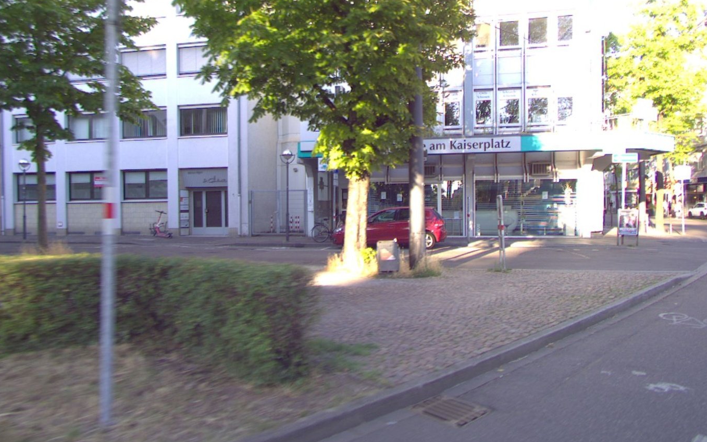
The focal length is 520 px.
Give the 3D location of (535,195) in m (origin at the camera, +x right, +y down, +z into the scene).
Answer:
(8.88, -1.19, 25.86)

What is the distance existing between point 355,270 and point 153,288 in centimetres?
682

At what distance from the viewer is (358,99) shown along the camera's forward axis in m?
10.2

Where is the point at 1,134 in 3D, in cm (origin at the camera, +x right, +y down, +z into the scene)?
(-1840, -437, 2593)

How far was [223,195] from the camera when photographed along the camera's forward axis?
2524cm

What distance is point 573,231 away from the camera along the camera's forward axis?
2231cm

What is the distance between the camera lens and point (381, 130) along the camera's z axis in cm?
1037

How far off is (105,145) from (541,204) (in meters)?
22.2

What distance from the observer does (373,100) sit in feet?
33.2

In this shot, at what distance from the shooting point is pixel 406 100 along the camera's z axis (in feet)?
39.2

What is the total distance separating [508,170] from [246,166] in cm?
1170

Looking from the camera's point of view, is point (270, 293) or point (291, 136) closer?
point (270, 293)

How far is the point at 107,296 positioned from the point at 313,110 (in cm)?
764

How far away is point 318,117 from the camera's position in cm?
1205

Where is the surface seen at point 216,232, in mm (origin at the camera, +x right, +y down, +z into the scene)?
(-6837, 566, 25413)

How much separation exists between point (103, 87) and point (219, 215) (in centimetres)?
1230

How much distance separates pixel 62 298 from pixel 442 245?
1513 centimetres

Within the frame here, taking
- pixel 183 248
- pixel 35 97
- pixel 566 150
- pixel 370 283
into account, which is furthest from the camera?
pixel 566 150

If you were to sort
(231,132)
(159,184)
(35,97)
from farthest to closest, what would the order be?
(159,184) > (231,132) > (35,97)

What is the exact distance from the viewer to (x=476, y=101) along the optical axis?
26150mm

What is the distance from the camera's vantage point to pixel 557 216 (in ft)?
84.7

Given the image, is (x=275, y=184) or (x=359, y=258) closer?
(x=359, y=258)

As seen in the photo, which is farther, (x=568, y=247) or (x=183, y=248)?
(x=183, y=248)
